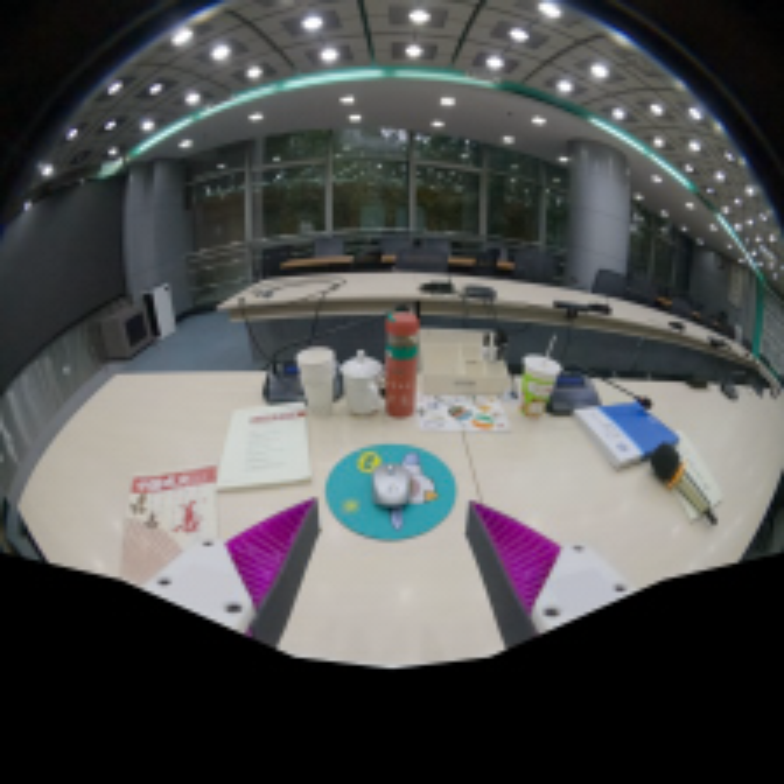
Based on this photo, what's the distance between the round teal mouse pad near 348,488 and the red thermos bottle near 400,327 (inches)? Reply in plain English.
I'd say 12.4in.
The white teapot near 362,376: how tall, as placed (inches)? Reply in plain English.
It's 5.0in tall.
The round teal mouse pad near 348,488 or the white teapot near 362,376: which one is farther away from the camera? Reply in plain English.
Looks like the white teapot.
